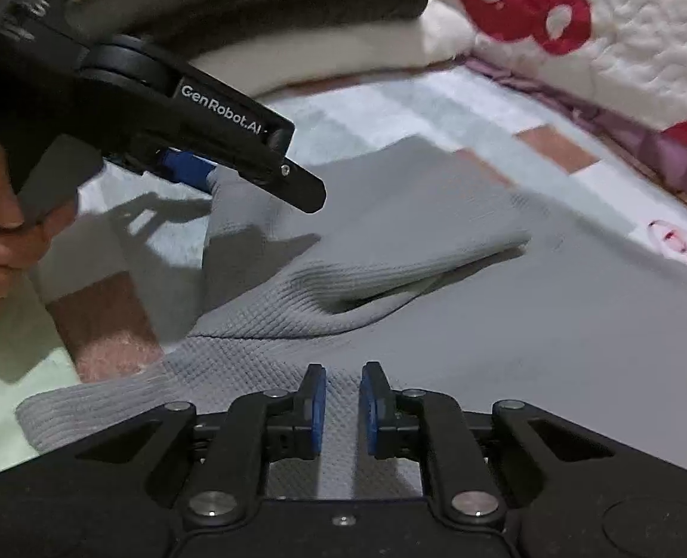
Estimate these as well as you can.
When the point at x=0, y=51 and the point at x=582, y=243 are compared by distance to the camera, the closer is the point at x=0, y=51.
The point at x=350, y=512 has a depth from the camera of 5.7 centimeters.
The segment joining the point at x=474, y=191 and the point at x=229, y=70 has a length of 22.7 centimeters.
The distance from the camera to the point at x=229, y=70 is 33.3 centimeters.
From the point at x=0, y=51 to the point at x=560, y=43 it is 47.3 centimeters.
